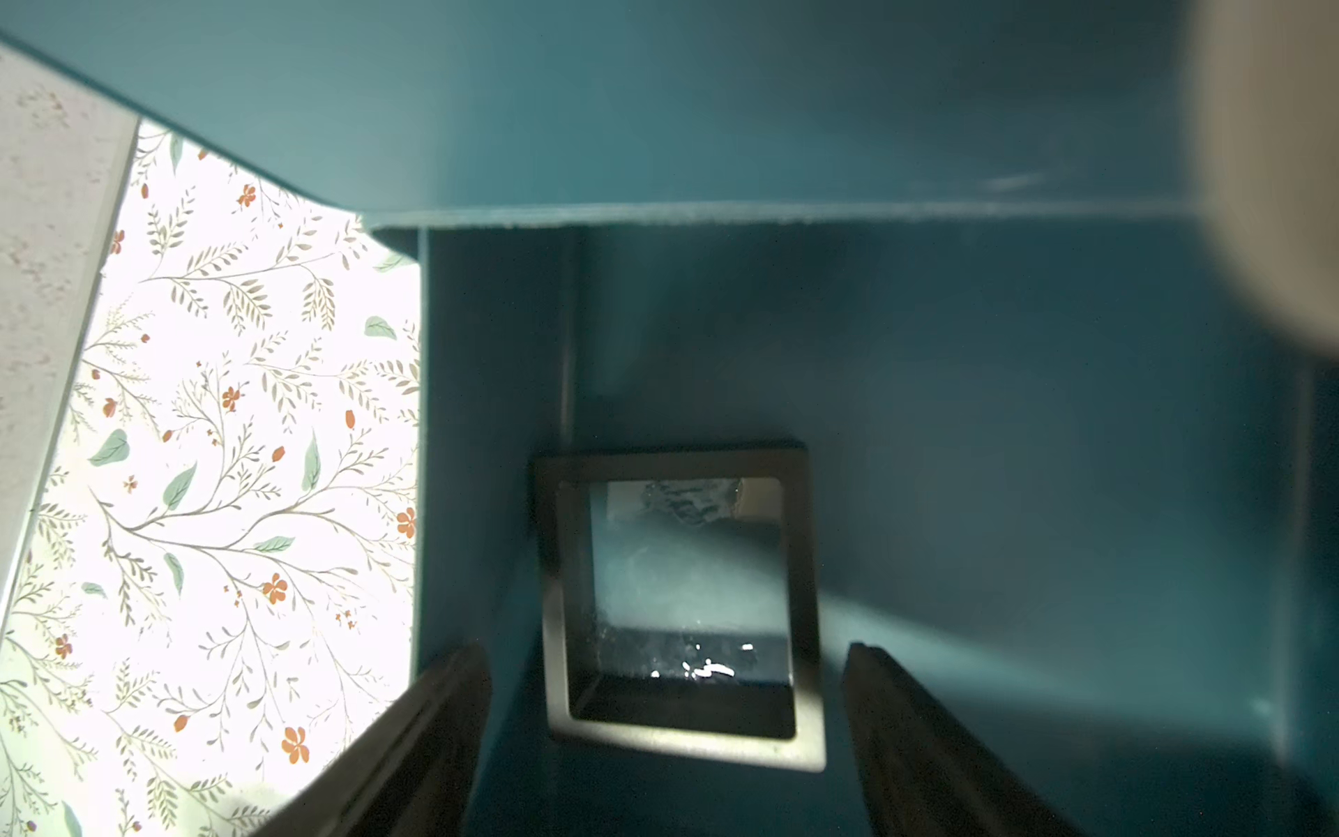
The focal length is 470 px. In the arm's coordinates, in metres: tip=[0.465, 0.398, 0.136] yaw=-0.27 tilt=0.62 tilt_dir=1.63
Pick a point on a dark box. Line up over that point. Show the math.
Dark box: pixel (682, 594)
Going straight down, the gripper lands at: (695, 623)
Error right in the image ~ -0.003 m
Error up in the image ~ 0.007 m
Image right, in the arm's axes = (cos(yaw), sin(yaw)) = (cos(-0.27), sin(-0.27)) = (0.964, -0.267)
Image up, in the arm's axes = (-sin(yaw), cos(yaw)) = (0.267, 0.964)
Move = error right * image right + error up * image up = -0.003 * (0.964, -0.267) + 0.007 * (0.267, 0.964) = (-0.001, 0.008) m
Target = tip + move = (0.465, 0.398) + (-0.001, 0.008) = (0.464, 0.406) m
Length of the move = sqrt((-0.001)**2 + 0.008**2) = 0.008 m
Lined up already (within 0.02 m)? 0.008 < 0.02, so yes
